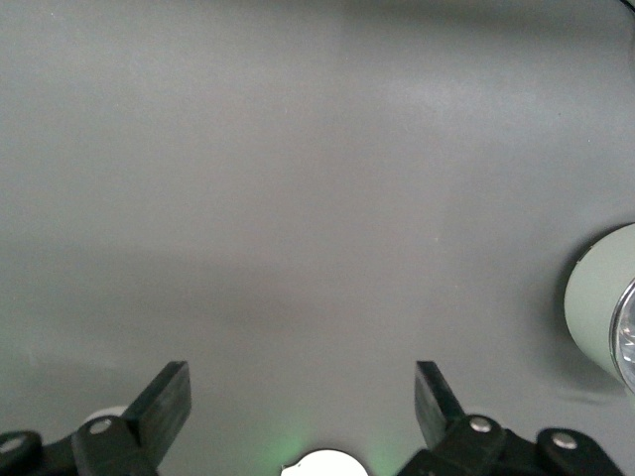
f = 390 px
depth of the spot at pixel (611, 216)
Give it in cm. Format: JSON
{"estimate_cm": 57.5}
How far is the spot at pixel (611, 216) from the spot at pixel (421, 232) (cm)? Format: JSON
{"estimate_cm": 28.5}
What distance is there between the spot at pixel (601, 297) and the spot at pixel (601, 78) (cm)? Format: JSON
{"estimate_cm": 30.7}
